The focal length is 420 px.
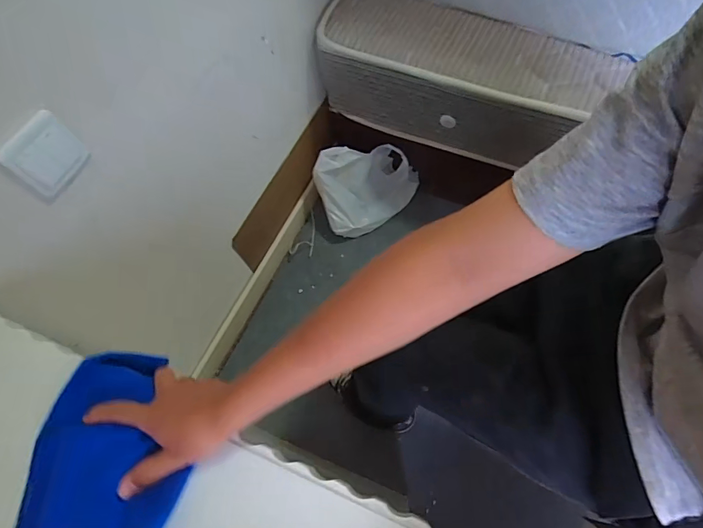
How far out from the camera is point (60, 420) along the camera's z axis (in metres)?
0.433

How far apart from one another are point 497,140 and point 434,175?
0.841 feet

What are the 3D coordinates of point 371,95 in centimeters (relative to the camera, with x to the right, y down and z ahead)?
(5.4, -41.6, 102.6)

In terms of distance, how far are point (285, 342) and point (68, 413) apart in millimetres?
248

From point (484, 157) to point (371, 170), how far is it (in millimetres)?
322

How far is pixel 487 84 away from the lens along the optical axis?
0.863m

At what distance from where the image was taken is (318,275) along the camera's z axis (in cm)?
117.6

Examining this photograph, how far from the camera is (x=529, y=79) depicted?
849 millimetres

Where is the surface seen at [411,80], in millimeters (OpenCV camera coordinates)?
(139, -415, 930)

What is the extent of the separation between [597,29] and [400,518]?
97.7cm

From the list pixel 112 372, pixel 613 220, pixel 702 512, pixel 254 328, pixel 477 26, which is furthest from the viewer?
pixel 254 328

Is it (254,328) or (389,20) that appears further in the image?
(254,328)

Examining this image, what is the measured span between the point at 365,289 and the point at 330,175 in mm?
831

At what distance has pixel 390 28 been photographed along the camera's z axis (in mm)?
995

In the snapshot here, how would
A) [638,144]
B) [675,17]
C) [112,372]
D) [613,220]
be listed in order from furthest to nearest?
[675,17] → [112,372] → [613,220] → [638,144]

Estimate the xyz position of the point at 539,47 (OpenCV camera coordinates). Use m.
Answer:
(0.414, -0.474, 0.878)

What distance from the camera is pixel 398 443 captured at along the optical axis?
96.1 cm

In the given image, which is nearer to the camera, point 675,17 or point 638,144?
point 638,144

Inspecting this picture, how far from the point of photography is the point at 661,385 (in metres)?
0.348

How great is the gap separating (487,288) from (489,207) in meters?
0.063

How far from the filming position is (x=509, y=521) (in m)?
0.870

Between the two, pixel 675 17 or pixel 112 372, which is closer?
pixel 112 372

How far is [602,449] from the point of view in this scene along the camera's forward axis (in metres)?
0.402
